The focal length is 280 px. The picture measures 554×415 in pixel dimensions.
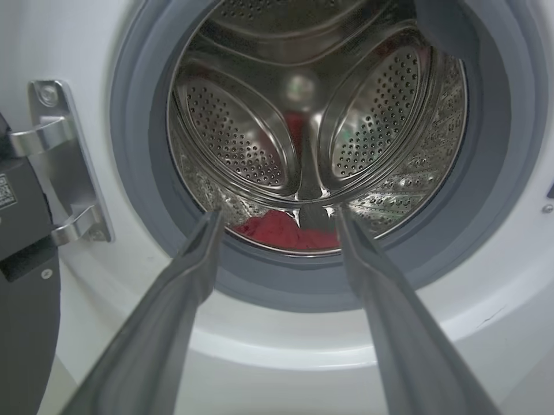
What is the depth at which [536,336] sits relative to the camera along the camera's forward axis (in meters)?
0.310

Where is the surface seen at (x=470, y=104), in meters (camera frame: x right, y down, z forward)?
(0.179, -0.096, 0.254)

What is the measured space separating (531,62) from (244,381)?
1.416 ft

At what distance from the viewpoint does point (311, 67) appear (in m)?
0.525

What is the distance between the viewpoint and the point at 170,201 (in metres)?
0.271

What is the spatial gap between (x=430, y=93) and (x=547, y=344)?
0.458 m

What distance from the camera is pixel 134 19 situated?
0.585 feet

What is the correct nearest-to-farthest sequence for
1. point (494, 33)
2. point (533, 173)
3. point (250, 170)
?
1. point (494, 33)
2. point (533, 173)
3. point (250, 170)

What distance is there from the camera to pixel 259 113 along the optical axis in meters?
0.571

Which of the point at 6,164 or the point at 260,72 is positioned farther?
the point at 260,72

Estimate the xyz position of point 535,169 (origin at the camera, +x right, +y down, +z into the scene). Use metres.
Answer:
(0.214, -0.032, 0.222)

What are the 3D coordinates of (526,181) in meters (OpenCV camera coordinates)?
(0.209, -0.021, 0.227)

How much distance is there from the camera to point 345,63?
20.71 inches

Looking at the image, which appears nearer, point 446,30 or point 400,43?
point 446,30

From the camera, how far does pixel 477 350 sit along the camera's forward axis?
32.3 cm

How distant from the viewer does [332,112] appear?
576mm

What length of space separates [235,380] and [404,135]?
552mm

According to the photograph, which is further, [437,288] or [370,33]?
[370,33]

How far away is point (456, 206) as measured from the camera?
0.908ft

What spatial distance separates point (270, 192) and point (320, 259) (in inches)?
13.15

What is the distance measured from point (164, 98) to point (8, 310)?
184 millimetres

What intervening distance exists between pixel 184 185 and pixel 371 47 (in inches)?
17.02

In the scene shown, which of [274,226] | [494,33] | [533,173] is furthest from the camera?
[274,226]
